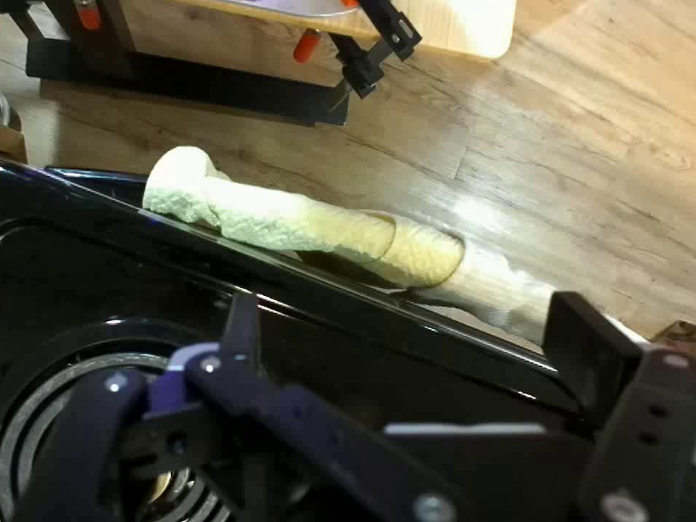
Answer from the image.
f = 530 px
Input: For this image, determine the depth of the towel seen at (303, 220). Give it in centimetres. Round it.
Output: 42 centimetres.
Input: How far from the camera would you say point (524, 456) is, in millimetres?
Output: Around 94 millimetres.
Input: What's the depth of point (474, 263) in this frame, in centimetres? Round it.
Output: Somewhere near 45 centimetres.
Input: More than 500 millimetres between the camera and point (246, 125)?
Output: yes
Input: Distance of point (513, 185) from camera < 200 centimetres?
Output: yes
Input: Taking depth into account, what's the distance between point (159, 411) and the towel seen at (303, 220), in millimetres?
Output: ~320 millimetres
